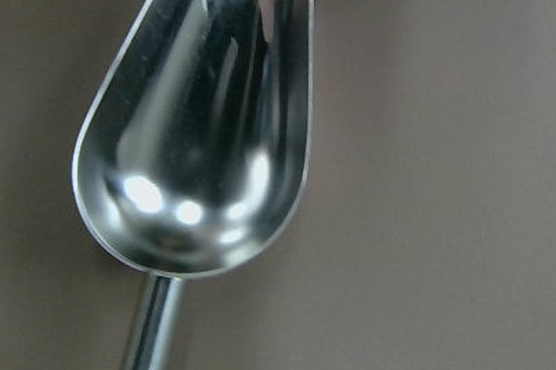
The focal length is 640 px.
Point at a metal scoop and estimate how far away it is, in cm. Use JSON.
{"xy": [188, 169], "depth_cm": 28.1}
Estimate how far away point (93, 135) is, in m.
0.275
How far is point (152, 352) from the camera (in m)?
0.262
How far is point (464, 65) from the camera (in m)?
0.322
